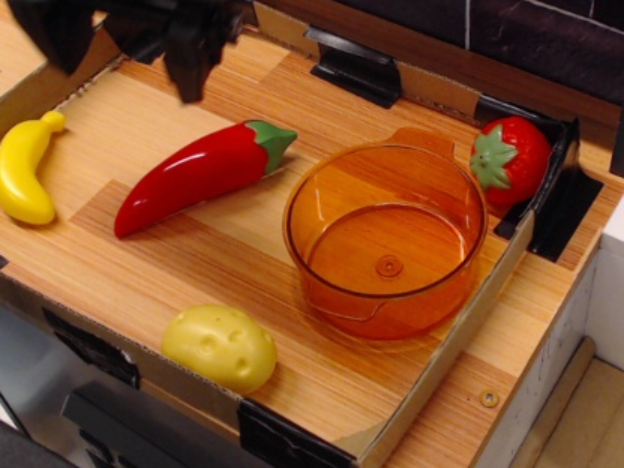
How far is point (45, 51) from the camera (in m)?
0.376
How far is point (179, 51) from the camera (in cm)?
35.2
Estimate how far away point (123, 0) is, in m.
0.351
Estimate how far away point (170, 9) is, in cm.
35.0
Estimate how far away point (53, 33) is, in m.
0.369
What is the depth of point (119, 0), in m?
0.351
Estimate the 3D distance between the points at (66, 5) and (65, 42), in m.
0.025
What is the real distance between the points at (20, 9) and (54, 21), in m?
0.017
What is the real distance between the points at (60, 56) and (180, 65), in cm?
5.8
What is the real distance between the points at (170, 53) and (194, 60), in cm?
1.0
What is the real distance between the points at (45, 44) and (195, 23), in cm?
7.4
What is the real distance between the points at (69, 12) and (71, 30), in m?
0.008
